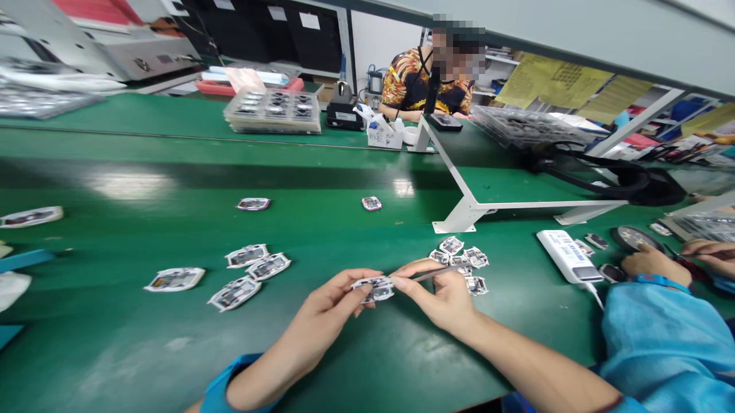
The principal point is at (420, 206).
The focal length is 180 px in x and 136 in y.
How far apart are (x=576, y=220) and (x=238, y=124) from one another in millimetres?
1013

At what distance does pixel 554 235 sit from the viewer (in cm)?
41.9

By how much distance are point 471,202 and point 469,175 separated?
0.08 m

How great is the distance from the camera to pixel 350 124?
2.142ft

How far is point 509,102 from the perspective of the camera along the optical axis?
1.776ft

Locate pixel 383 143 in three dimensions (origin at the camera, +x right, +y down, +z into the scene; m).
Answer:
(-0.124, -0.281, 0.607)

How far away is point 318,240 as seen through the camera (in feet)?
1.11

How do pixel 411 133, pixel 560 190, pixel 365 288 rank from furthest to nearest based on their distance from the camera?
1. pixel 411 133
2. pixel 560 190
3. pixel 365 288

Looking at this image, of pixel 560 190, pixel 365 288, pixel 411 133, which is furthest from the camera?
pixel 411 133

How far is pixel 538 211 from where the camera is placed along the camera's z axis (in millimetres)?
521

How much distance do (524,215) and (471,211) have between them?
0.895 feet

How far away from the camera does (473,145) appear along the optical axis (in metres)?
0.47

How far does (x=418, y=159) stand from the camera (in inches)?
25.15

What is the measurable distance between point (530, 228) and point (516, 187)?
0.647 ft

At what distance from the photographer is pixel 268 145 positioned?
531 mm

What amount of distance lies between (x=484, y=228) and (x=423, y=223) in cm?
15.4

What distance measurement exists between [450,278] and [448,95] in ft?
3.67

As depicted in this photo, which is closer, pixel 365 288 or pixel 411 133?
pixel 365 288

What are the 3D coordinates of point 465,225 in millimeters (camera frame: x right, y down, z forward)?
(93, 52, 377)

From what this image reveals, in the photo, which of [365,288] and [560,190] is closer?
[365,288]

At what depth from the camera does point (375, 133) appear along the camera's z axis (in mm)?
577

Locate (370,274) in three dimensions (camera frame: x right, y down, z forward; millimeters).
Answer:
(-65, 119, 241)
